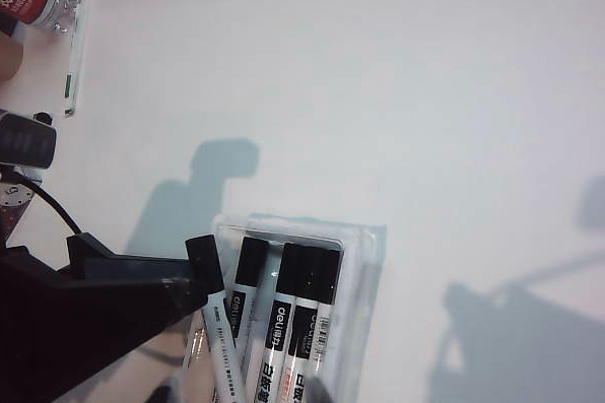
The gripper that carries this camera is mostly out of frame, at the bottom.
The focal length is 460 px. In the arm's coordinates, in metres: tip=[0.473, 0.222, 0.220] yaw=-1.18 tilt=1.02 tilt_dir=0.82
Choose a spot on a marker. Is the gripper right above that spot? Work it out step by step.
Marker: pixel (202, 249)
Spot straight below the gripper: (462, 381)
Error right in the image ≈ -0.111 m
Error up in the image ≈ 0.063 m
Image right, in the arm's axes = (cos(yaw), sin(yaw)) = (cos(-1.18), sin(-1.18)) = (0.381, -0.925)
Image up, in the arm's axes = (-sin(yaw), cos(yaw)) = (0.925, 0.381)
Move = error right · image right + error up · image up = -0.111 · (0.381, -0.925) + 0.063 · (0.925, 0.381) = (0.016, 0.127) m
New position = tip + move = (0.473, 0.222) + (0.016, 0.127) = (0.489, 0.349) m
Distance to move = √(0.016² + 0.127²) = 0.128 m
Lined up (within 0.02 m)? 0.128 ≥ 0.02, so no
